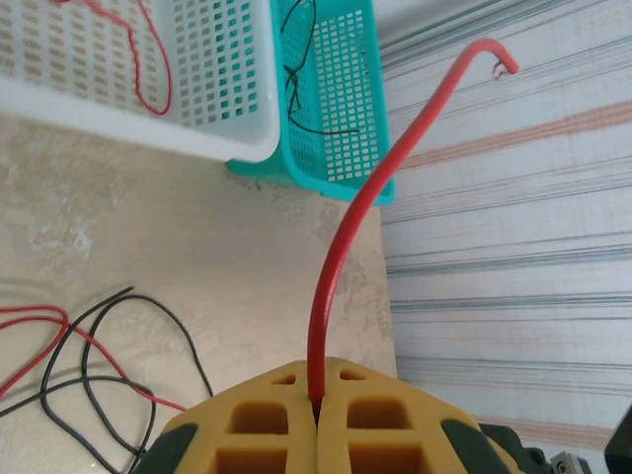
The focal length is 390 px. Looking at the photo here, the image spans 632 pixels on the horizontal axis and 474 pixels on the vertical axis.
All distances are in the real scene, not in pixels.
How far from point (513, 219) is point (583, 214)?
106mm

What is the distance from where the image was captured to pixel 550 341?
26.23 inches

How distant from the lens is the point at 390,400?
0.07 meters

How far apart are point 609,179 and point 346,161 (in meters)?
0.45

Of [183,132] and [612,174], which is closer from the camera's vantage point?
[183,132]

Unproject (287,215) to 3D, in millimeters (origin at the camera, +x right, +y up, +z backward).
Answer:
(-32, 25, -508)

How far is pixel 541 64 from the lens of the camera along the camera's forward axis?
0.68 metres

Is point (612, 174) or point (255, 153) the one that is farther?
point (612, 174)

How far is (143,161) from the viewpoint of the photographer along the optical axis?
33.7 cm

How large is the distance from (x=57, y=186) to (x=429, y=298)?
67.8cm

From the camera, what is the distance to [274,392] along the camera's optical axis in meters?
0.07

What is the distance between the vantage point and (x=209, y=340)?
1.228 ft

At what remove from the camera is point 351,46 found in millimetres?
577

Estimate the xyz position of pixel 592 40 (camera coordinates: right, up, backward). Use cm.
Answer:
(47.5, 32.7, -64.5)

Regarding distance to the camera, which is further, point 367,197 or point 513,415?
point 513,415

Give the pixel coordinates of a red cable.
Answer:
(341, 246)

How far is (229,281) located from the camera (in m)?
0.41

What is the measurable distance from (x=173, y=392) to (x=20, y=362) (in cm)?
12.4
